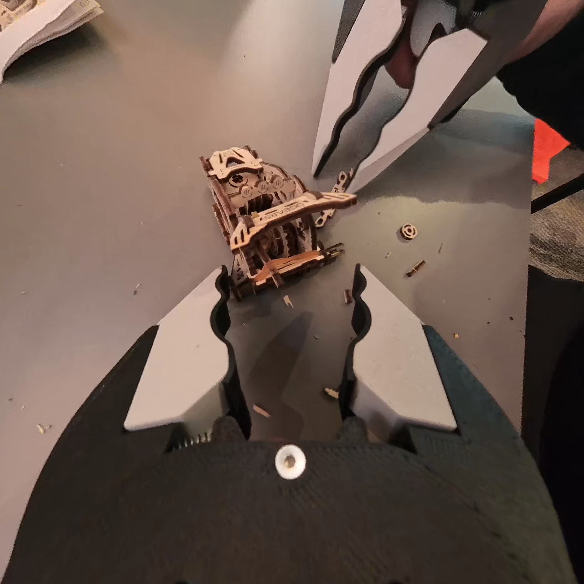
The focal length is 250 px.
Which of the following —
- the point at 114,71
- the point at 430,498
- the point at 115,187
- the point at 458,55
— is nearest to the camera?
the point at 430,498

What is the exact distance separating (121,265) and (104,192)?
0.05 m

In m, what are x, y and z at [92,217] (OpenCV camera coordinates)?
(-0.127, -0.048, 0.156)

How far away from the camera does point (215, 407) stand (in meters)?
0.07

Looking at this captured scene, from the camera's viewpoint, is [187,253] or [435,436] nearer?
[435,436]

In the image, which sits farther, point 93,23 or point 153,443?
point 93,23

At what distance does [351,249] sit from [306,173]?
71 millimetres

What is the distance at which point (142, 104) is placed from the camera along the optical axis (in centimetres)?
18.3

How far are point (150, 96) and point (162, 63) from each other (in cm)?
3.6

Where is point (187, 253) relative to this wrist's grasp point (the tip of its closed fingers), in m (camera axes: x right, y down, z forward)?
(-0.069, -0.010, 0.010)

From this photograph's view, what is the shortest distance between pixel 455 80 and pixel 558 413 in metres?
0.23

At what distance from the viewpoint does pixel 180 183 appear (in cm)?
17.3

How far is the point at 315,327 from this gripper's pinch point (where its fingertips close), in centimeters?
4.4

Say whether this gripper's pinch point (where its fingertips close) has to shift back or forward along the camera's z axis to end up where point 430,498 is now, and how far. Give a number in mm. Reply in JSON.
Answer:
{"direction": "back", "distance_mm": 107}

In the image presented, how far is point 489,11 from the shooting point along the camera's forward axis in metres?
0.12

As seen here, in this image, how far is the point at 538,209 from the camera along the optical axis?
580 millimetres

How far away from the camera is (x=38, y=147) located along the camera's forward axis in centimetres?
16.1

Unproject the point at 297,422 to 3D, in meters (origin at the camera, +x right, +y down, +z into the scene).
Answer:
(0.003, 0.079, 0.149)

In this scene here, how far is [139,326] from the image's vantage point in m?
0.15

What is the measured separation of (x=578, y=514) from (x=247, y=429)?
0.680 ft

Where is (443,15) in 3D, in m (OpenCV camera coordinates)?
(0.086, -0.156, 0.138)

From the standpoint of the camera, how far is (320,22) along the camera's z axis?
241 mm

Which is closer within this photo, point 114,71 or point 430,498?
point 430,498

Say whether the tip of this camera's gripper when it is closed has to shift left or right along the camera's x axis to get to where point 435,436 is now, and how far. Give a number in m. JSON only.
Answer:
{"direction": "right", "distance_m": 0.033}

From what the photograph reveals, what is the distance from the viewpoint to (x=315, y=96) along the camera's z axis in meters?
0.22

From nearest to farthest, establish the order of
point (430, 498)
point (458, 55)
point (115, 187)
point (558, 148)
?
point (430, 498)
point (458, 55)
point (115, 187)
point (558, 148)

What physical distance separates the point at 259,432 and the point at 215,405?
91 millimetres
